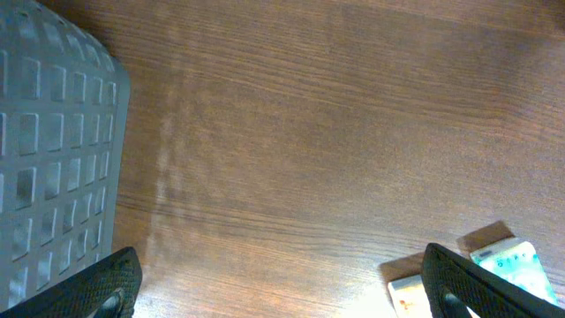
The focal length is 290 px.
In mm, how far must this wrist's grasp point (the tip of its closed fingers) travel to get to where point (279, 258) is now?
256

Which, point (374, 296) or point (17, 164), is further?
point (374, 296)

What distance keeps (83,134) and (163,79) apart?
11.3 centimetres

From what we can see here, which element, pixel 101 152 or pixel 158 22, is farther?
pixel 158 22

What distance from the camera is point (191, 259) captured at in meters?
0.344

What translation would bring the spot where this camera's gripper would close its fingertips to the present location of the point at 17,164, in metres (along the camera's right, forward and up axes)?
(-0.167, 0.084, 0.030)

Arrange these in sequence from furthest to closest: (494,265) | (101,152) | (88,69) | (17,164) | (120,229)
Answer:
(120,229) → (494,265) → (101,152) → (88,69) → (17,164)

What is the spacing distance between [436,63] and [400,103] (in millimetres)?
56

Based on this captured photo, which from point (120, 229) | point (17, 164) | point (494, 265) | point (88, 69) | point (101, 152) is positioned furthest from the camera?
point (120, 229)

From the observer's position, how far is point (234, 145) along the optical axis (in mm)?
325

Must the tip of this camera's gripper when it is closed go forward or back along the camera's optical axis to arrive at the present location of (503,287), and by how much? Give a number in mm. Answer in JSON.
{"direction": "back", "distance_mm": 30}

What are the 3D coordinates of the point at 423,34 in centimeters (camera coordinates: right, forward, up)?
(14.7, 29.9, 13.2)

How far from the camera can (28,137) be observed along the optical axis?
185 mm

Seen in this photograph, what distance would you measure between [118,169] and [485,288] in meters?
0.356

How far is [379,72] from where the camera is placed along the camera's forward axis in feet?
1.006

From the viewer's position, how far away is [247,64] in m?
0.314

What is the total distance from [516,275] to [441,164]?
0.136m

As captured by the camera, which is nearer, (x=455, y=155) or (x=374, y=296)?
(x=455, y=155)

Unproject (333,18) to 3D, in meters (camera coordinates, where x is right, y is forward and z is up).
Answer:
(0.053, 0.303, 0.149)

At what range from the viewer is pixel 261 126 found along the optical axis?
1.054ft

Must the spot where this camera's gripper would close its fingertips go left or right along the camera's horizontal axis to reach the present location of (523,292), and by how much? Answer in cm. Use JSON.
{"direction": "right", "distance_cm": 5.4}

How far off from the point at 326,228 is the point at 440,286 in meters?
0.248

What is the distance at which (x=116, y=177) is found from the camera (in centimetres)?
32.9

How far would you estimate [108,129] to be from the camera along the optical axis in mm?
278

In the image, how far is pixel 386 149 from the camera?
31.6 cm

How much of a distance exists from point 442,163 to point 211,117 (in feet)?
0.859

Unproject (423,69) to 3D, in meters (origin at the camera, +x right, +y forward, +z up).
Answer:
(0.149, 0.303, 0.096)
